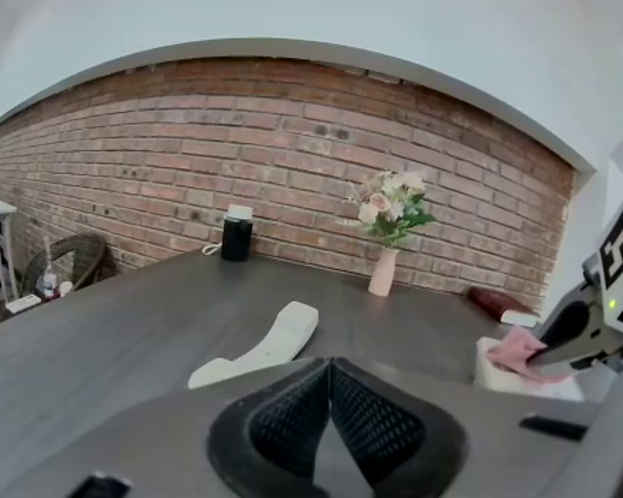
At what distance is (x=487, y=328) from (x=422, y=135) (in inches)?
24.79

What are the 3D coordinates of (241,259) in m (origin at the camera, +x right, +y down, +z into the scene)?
(-0.205, 0.031, 0.613)

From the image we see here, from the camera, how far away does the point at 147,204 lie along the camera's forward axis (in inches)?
29.19

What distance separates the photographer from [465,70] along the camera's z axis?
438 mm

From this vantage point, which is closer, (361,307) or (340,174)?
(361,307)

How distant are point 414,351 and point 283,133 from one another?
2.317 ft

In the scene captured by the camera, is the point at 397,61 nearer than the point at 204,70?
Yes

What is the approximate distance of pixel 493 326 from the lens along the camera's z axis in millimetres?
447

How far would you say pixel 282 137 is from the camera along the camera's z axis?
2.170 feet

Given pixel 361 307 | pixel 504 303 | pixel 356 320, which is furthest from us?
pixel 504 303

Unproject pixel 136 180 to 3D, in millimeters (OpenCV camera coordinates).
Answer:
(-723, -282, 731)

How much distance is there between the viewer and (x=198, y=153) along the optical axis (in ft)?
2.28

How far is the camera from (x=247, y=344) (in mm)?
273

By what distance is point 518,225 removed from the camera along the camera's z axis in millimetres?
625

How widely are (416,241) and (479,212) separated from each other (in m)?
0.27

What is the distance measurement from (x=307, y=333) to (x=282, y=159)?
57.5 cm

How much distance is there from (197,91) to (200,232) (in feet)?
1.78

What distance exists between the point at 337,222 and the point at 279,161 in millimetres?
279

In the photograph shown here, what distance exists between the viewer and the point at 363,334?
350 mm

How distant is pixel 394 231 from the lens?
47.3 centimetres

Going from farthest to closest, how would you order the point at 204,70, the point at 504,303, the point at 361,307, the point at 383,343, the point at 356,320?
the point at 204,70 > the point at 504,303 > the point at 361,307 > the point at 356,320 > the point at 383,343

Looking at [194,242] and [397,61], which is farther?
[194,242]

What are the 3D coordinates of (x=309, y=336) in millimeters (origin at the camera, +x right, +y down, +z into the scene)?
(-4, 125, 293)
